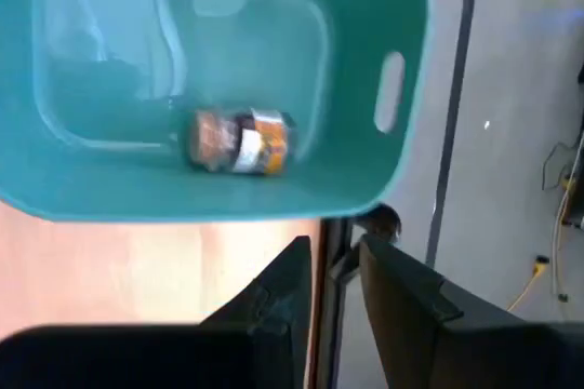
Question: With the gripper opened to 2 centimetres, will the small labelled jar fit between the fingers?
Answer: no

Question: Before I go further, how long is the small labelled jar? Reply in plain English.
Answer: Probably 6.0 centimetres.

Question: Could you estimate how far the small labelled jar is from the camera? Reply in plain English.
Answer: Roughly 20.2 centimetres.

